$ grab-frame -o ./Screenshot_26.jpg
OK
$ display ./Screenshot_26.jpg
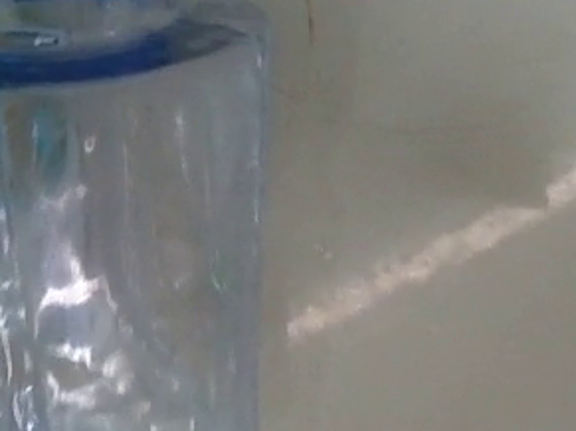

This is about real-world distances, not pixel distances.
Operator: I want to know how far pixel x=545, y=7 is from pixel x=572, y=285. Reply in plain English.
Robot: Around 47 millimeters.
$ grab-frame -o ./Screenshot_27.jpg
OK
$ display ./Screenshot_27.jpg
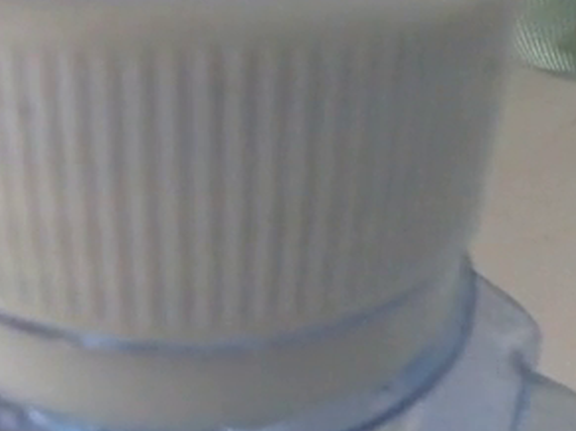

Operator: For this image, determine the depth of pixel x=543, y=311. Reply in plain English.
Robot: Depth: 463 millimeters.
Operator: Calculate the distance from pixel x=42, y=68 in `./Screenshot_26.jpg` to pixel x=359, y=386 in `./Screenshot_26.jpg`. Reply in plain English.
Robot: The distance is about 93 millimeters.
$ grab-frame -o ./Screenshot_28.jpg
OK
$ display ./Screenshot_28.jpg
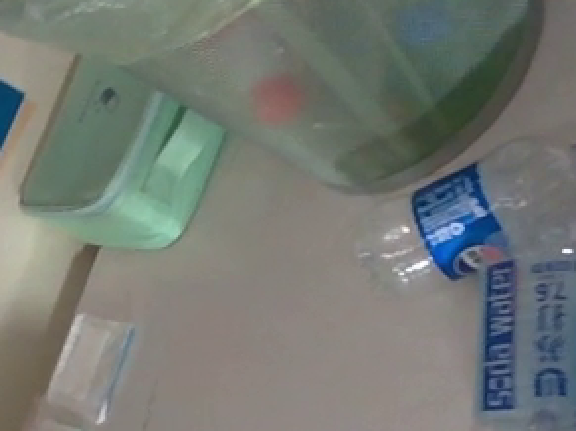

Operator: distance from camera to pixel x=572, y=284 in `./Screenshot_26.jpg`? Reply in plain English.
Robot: It's about 135 millimeters away.
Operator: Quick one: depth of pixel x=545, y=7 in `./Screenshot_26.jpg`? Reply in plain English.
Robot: It's roughly 116 millimeters from the lens.
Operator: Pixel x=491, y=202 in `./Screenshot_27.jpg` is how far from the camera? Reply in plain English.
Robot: About 526 millimeters.
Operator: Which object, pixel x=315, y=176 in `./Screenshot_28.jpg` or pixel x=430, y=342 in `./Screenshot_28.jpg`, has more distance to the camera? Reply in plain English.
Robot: Pixel x=315, y=176 in `./Screenshot_28.jpg` is the farther one.
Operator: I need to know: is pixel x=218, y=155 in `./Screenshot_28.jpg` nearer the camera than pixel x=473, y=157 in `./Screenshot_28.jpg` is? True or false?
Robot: false
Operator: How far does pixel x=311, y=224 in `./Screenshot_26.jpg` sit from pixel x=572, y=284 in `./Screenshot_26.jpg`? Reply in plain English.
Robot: They're about 44 millimeters apart.
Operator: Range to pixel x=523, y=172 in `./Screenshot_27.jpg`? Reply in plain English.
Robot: Depth: 514 millimeters.
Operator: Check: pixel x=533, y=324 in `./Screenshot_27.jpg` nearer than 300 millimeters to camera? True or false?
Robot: false
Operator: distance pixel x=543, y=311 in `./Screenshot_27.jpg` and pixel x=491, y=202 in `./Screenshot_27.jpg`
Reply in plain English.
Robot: Close to 90 millimeters.
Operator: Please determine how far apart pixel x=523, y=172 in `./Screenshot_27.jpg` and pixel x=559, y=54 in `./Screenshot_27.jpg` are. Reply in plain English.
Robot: My estimate is 76 millimeters.
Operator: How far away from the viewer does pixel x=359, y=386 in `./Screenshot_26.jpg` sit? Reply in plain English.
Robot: Depth: 149 millimeters.
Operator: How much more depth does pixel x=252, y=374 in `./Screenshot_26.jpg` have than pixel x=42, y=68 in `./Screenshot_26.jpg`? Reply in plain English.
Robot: Pixel x=252, y=374 in `./Screenshot_26.jpg` is farther by 65 millimeters.
